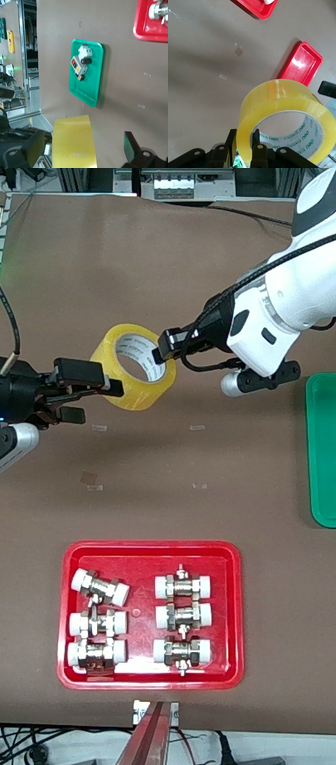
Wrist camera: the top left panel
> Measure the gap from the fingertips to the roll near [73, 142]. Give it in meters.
0.019 meters.
